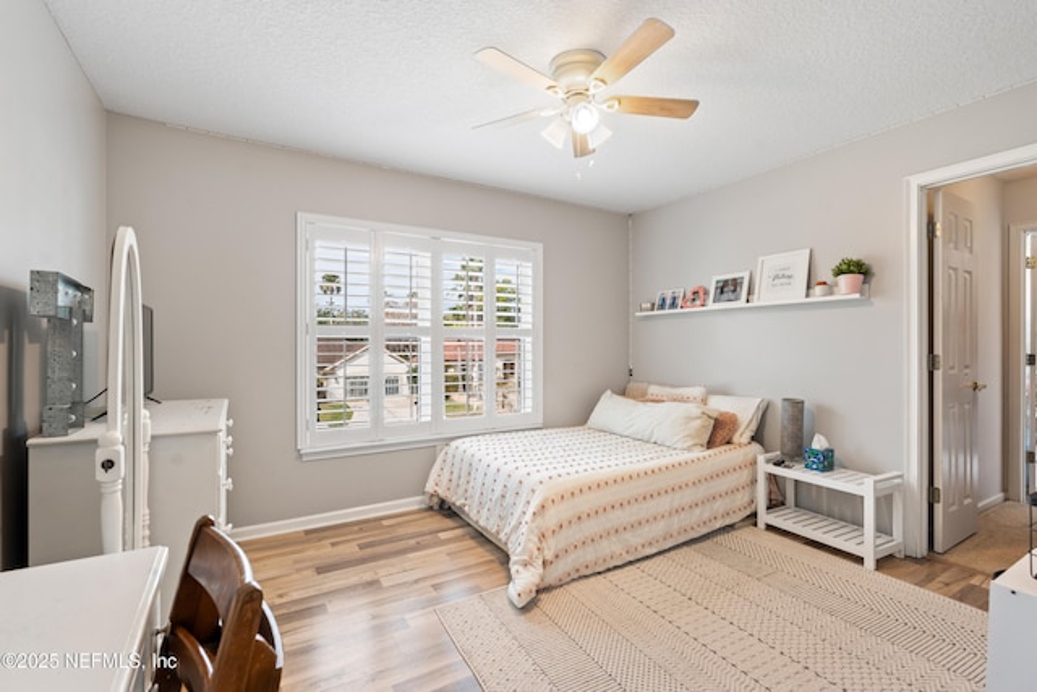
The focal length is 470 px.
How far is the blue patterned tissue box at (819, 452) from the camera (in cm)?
290.6
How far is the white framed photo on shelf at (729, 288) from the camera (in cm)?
365.0
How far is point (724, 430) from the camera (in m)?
3.306
